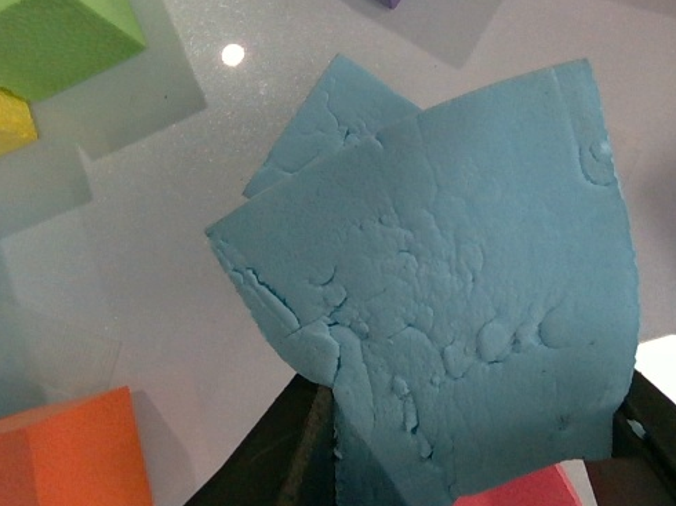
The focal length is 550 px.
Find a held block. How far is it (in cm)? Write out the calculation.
Position in the image: (446, 313)
Opposite edges: (389, 124), (514, 476)
Apparent span = √((514 − 389)² + (476 − 124)²) = 374 px
True span ≈ 5.7 cm
Depth = focal length × true span / apparent span = 550 × 5.7 / 374 = 8.4 cm
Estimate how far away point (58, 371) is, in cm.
25.2
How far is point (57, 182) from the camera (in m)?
0.259
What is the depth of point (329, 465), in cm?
8.2
